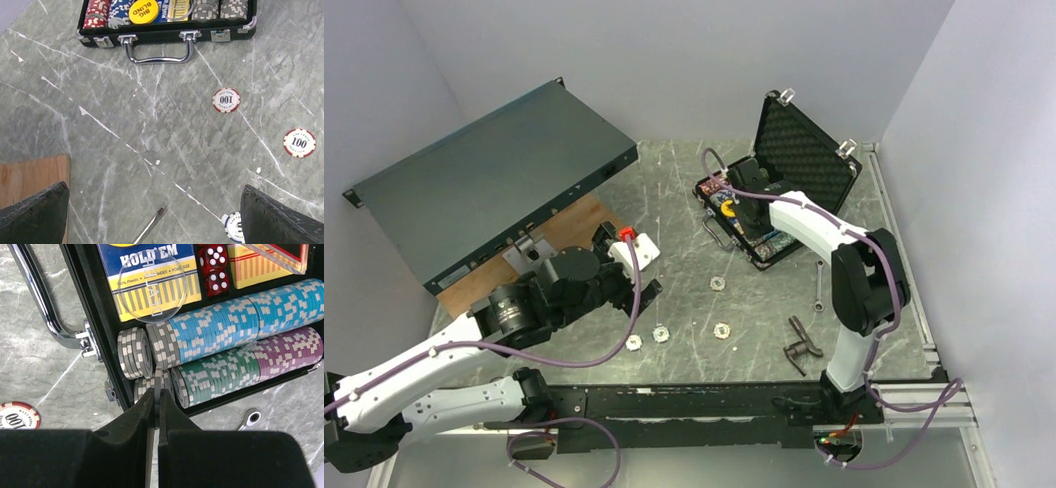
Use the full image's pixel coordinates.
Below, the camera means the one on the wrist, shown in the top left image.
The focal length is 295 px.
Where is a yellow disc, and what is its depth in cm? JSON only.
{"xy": [143, 9], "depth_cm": 47.5}
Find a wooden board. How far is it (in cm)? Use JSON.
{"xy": [8, 187], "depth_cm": 47.3}
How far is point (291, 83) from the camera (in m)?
0.419
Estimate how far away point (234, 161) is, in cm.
40.7
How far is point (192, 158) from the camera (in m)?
0.424
